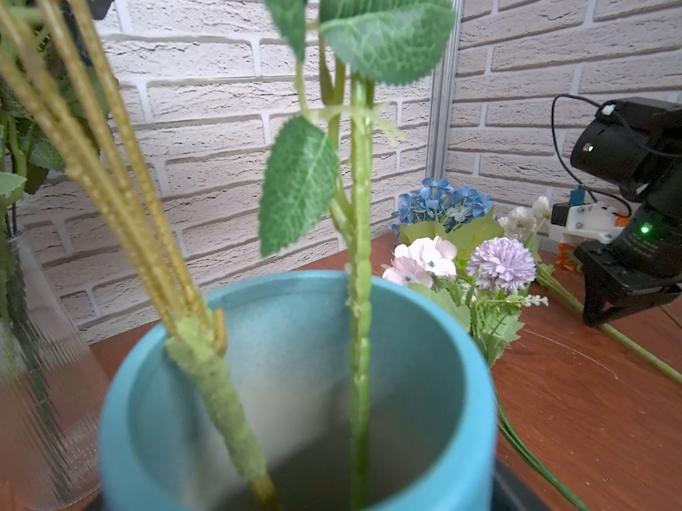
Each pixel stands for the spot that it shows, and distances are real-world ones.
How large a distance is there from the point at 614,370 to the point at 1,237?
55.9 centimetres

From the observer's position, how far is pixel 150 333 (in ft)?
0.227

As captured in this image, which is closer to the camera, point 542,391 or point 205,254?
point 542,391

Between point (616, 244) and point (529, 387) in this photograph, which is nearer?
point (529, 387)

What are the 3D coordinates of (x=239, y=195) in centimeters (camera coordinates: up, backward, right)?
(9.1, -49.9, -16.9)

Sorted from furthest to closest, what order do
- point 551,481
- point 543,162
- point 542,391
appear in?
point 543,162
point 542,391
point 551,481

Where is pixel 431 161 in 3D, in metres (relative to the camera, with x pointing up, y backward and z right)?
(0.204, -0.752, 0.208)

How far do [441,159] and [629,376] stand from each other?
1.718ft

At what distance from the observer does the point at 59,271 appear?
378mm

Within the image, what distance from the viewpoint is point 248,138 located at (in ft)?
1.586

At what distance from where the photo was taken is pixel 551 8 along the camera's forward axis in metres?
0.545

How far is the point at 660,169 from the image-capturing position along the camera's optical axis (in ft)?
1.038

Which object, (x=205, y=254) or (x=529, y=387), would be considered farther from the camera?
(x=205, y=254)

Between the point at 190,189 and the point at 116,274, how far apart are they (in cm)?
15.5

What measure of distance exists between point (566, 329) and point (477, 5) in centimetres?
57.3

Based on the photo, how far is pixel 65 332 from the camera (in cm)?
22.1

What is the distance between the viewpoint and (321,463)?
10.8 cm

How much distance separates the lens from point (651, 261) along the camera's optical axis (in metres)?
0.336

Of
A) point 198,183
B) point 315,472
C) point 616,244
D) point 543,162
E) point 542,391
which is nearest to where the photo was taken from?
point 315,472

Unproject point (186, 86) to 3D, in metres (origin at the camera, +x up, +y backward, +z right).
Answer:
(0.216, -0.412, -0.213)

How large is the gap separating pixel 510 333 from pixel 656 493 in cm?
14.6

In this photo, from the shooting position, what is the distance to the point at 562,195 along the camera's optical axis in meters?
0.599

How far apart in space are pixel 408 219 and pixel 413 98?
0.881ft
